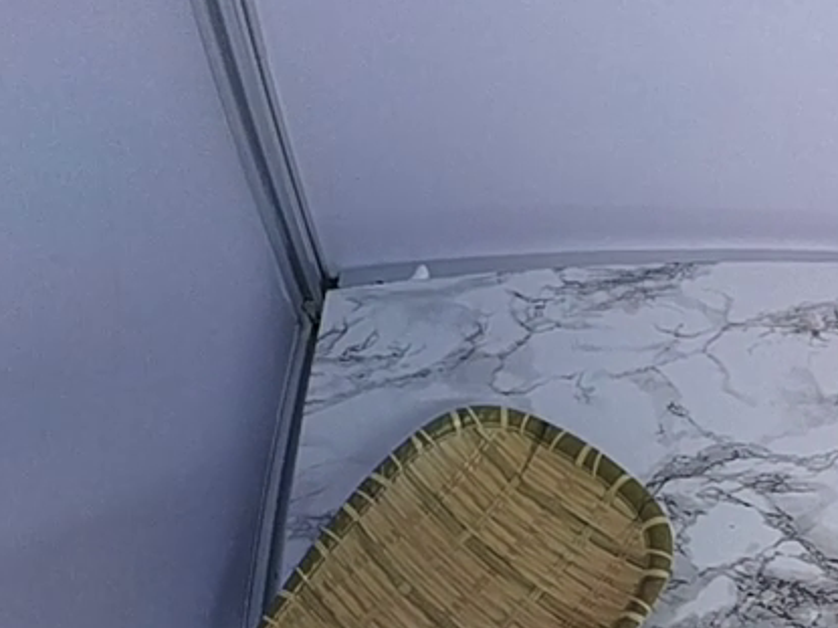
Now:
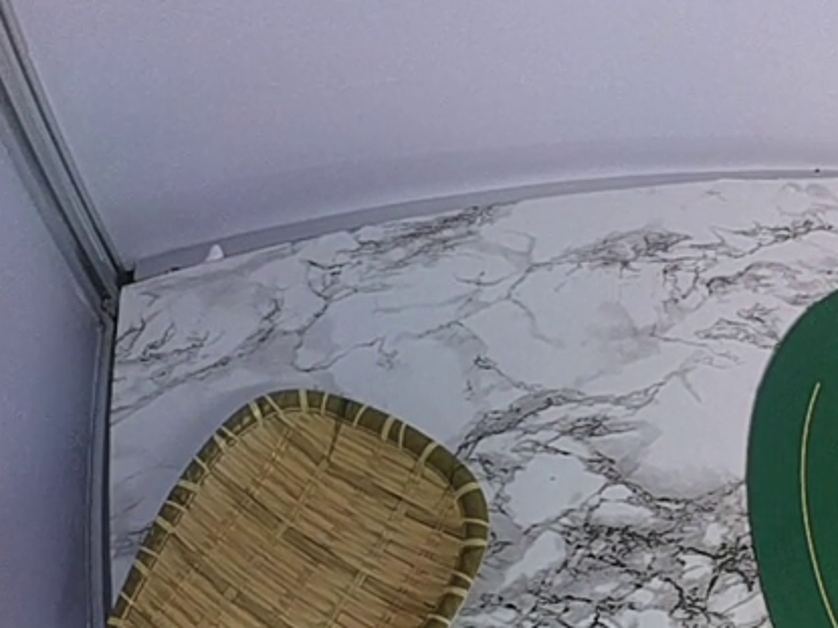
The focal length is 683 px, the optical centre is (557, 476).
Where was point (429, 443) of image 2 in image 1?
[622, 474]
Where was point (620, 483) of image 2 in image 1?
[796, 540]
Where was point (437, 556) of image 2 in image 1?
[616, 582]
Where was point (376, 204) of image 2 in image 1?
[581, 249]
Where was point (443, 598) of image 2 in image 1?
[618, 622]
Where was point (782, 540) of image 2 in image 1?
out of view
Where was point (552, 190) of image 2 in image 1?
[749, 256]
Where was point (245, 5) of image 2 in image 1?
[479, 41]
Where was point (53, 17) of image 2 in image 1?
[296, 26]
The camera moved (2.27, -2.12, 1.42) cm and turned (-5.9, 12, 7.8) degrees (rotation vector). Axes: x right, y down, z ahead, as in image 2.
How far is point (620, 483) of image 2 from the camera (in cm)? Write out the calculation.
Match in image 1: (796, 540)
Lens distortion: too large to triangulate
Depth ≈ 39.5 cm
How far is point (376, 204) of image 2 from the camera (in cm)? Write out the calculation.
Match in image 1: (581, 249)
Lens distortion: too large to triangulate
Depth ≈ 49.1 cm
